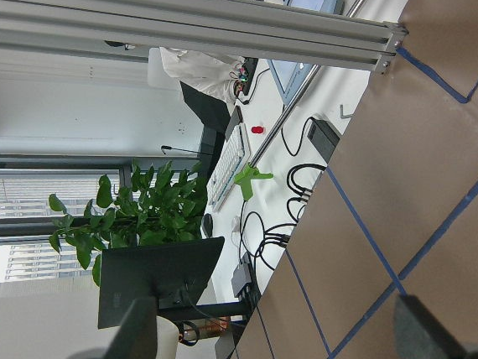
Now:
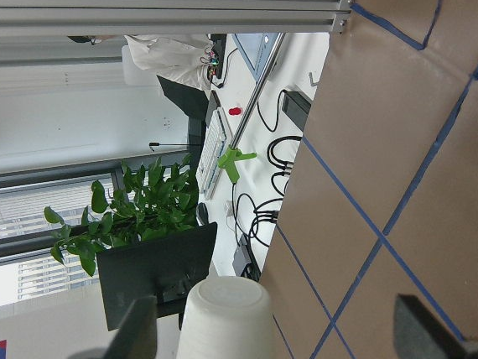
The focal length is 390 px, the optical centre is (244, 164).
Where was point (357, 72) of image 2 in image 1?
[394, 114]
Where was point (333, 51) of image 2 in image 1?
[371, 90]
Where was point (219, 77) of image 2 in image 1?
[245, 94]
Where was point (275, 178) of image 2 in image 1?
[291, 203]
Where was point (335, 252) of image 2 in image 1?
[344, 287]
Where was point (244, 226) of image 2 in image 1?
[249, 244]
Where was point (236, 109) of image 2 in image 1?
[258, 128]
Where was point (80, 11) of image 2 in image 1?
[140, 20]
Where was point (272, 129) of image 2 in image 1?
[294, 153]
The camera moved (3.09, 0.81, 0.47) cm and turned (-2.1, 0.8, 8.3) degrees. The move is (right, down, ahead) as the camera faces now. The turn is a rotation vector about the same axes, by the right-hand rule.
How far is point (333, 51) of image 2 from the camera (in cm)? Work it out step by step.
Match in image 1: (371, 90)
Lens distortion: small
With the camera's turn undone = (371, 90) rotated by (2.1, -0.8, -8.3) degrees = (353, 58)
Disparity in x = 353 − 333 = 20 px
Pixels from centre = 353 − 244 = 109 px
Depth = (focal length × move right − pixels from centre × move ahead) ÷ disparity = (390 × 3.09 − 109 × 0.47) ÷ 20 = (1205.1 − 51.23) ÷ 20 = 1153.87 ÷ 20 = 57.7 cm
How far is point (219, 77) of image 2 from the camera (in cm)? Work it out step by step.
Match in image 1: (245, 94)
Lens distortion: small
With the camera's turn undone = (245, 94) rotated by (2.1, -0.8, -8.3) degrees = (228, 80)
Disparity in x = 228 − 219 = 9 px, too small to triangulate
Depth ≈ 126.3 cm
